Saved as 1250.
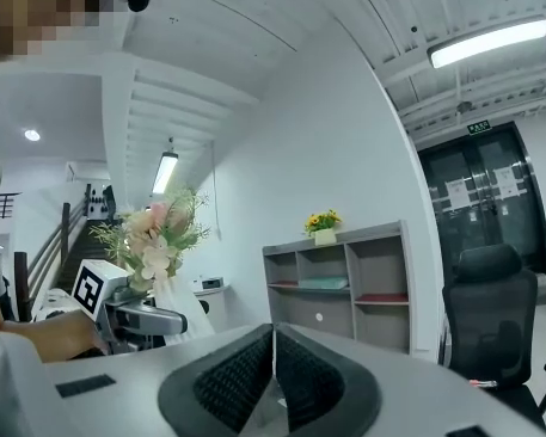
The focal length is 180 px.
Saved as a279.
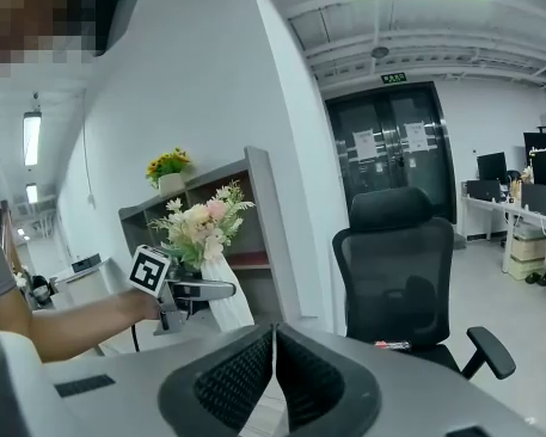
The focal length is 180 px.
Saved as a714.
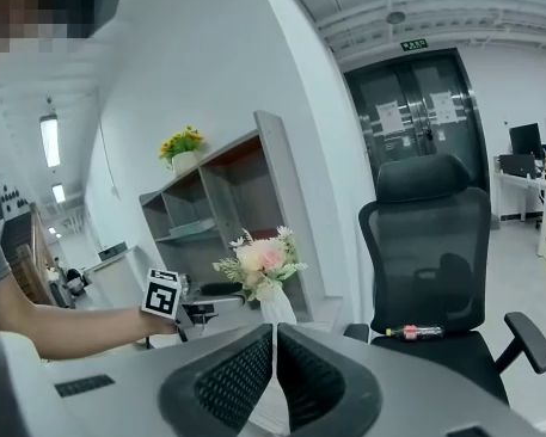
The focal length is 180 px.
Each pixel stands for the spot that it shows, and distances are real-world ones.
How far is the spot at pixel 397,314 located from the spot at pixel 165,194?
roughly 101.4 cm

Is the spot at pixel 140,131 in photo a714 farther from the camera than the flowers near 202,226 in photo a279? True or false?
true

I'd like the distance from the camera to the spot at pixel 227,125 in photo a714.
roughly 54.3 cm

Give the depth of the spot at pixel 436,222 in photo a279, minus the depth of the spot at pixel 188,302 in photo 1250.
32.1 cm

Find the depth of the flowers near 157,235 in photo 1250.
roughly 19.4 cm

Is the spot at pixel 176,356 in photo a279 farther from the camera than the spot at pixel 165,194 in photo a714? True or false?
false

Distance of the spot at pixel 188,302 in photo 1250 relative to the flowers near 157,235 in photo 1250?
roughly 9.2 cm

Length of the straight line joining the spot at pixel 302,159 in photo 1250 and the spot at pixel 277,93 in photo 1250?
roughly 63.5 cm

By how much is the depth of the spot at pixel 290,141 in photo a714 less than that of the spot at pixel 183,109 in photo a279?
15.0 cm

